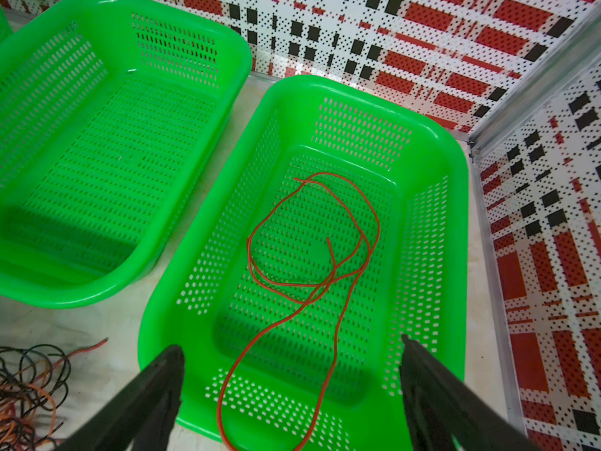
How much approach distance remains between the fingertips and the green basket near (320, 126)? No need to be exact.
0.34 m
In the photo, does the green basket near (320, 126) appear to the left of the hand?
No
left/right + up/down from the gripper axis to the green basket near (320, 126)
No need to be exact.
Right by 0.04 m, up by 0.04 m
